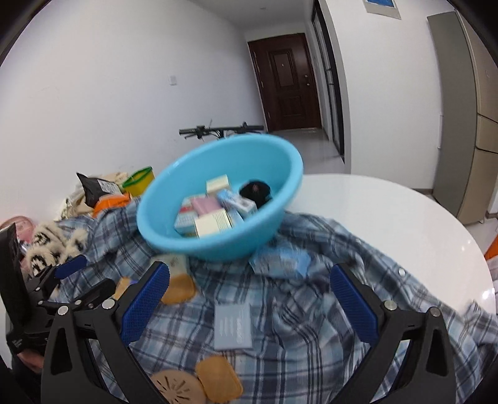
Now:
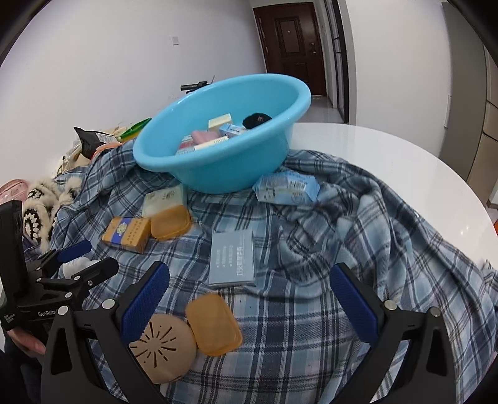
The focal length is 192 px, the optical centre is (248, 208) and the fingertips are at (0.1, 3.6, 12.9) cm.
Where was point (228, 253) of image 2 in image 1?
[230, 323]
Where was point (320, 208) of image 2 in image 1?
[309, 282]
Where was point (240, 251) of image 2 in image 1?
[240, 323]
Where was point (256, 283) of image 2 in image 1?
[253, 347]
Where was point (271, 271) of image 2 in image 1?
[266, 337]
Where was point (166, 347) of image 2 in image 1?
[180, 396]
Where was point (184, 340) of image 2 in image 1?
[195, 391]
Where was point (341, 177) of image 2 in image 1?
[331, 248]
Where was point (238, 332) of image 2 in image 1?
[239, 385]
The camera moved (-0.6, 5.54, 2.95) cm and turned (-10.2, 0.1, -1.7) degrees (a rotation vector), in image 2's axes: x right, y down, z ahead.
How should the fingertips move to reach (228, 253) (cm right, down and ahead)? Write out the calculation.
In image 1: (230, 323)
Lens distortion: too large to triangulate
Depth by eye ~ 19.6 cm
Right of the camera = (x - centre x) * depth / focal length = (228 - 248) * 19.6 / 192 = -2.0 cm
Down from the camera = (y - centre y) * depth / focal length = (253 - 208) * 19.6 / 192 = 4.6 cm
Offset = (right, down, depth) - fingertips = (-2.0, 4.6, 19.6) - (0.1, 3.6, 12.9) = (-2.1, 1.0, 6.7) cm
Would the fingertips close on that exact spot? no
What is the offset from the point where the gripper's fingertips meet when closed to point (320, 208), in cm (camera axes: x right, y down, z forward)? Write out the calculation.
In image 1: (309, 282)
Lens distortion: too large to triangulate
Depth by eye ~ 20.8 cm
Right of the camera ~ 8.3 cm
Down from the camera ~ 0.1 cm
Offset = (right, down, depth) - fingertips = (8.3, 0.1, 20.8) - (0.1, 3.6, 12.9) = (8.2, -3.5, 7.9) cm
Would the fingertips close on that exact spot? no
